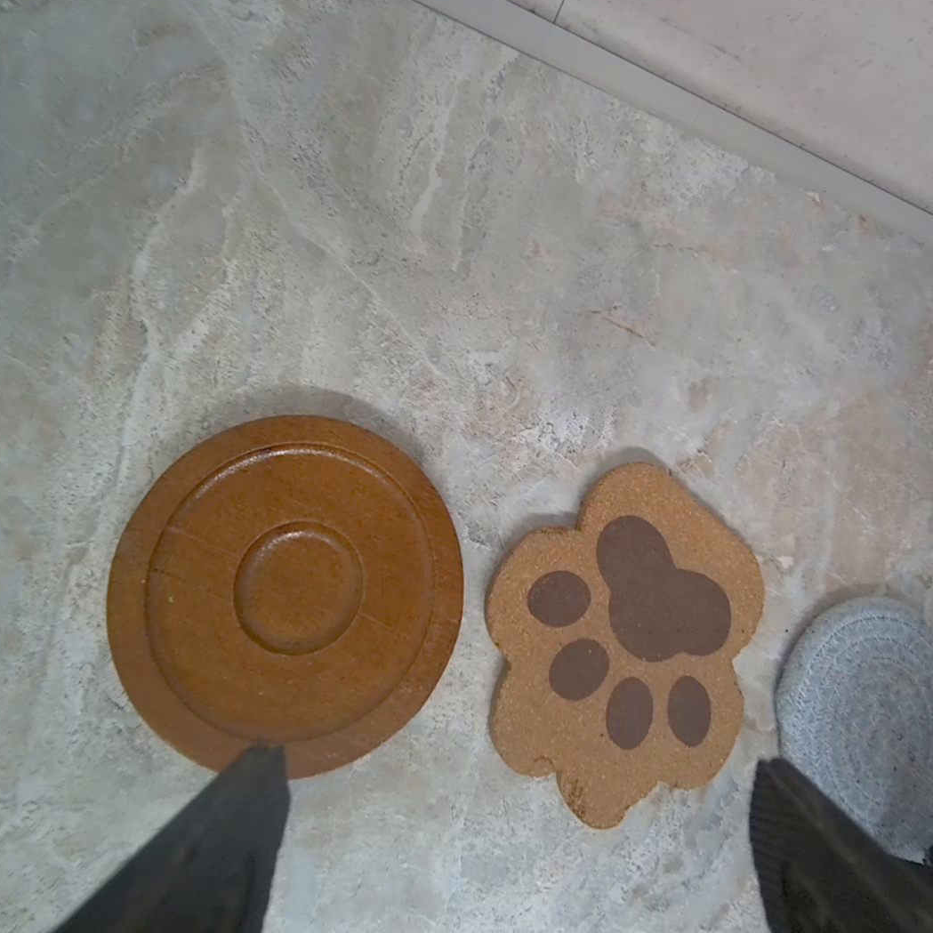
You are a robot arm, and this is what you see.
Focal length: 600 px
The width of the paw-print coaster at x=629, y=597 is 118 mm.
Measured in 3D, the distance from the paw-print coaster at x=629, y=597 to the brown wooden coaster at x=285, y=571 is 128 mm.
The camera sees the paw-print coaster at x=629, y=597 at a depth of 237 mm.
